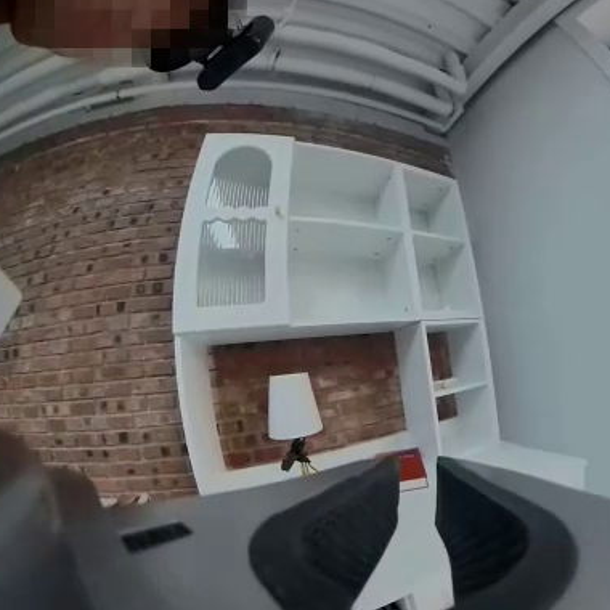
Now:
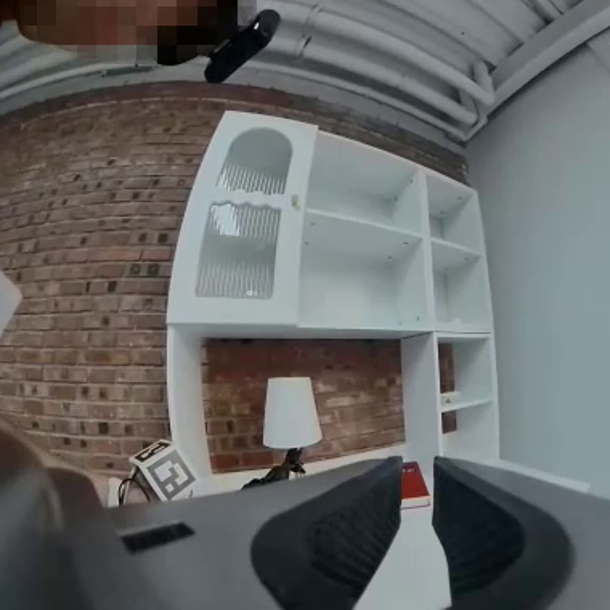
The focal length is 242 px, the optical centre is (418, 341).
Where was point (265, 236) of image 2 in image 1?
[254, 246]
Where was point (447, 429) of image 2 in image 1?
[446, 415]
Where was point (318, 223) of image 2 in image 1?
[302, 229]
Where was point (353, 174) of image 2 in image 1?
[334, 178]
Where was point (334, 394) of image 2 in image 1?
[335, 388]
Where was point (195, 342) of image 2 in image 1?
[201, 351]
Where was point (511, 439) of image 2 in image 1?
[510, 419]
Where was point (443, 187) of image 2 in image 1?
[423, 180]
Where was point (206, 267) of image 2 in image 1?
[204, 280]
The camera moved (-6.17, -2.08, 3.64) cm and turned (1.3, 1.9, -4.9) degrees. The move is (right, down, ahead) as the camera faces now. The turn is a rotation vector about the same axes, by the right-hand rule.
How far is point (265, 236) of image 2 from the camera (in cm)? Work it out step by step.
In image 1: (254, 246)
Lens distortion: too large to triangulate
Depth by eye ≈ 51.9 cm
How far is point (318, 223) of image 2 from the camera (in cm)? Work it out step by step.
In image 1: (302, 229)
Lens distortion: too large to triangulate
Depth by eye ≈ 65.7 cm
